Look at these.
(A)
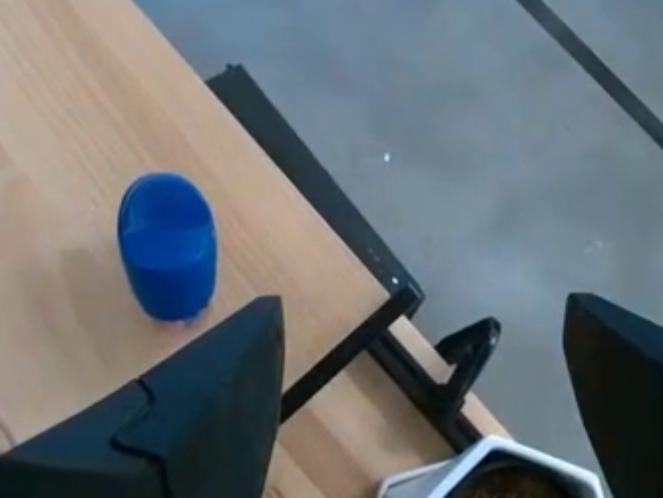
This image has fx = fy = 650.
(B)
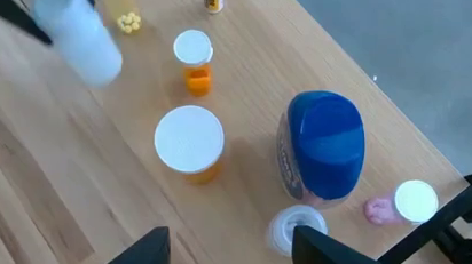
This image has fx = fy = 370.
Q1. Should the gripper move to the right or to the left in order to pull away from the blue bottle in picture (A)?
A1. right

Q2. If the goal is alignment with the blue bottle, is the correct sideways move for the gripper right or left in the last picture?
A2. right

